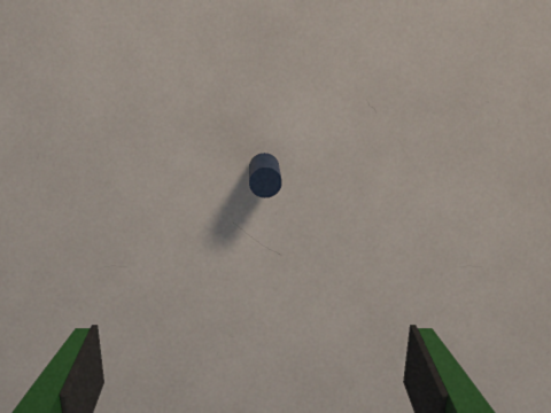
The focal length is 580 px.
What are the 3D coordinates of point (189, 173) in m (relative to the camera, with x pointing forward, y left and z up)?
(0.381, 0.056, 0.022)

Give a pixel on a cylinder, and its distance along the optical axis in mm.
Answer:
(264, 176), 353 mm

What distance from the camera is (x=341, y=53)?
14.04 inches

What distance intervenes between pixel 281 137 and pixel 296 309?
130 mm

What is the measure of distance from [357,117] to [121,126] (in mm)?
151

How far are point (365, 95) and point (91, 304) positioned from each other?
240mm

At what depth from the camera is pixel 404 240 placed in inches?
16.02

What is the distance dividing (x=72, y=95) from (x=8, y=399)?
0.812 ft

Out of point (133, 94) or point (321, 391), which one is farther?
point (321, 391)

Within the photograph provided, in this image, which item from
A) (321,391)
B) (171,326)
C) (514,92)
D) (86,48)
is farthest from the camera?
(321,391)

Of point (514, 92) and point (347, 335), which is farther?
point (347, 335)

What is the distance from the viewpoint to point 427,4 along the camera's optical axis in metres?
0.348

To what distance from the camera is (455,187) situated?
15.50 inches

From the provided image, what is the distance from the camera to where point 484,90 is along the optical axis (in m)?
0.370

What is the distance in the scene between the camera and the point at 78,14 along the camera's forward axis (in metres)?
0.340

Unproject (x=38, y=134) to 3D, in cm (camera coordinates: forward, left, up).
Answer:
(36.6, 15.1, 4.6)

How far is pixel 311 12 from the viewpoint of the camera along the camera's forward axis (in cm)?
34.7

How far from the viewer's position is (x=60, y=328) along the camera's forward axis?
0.421 m
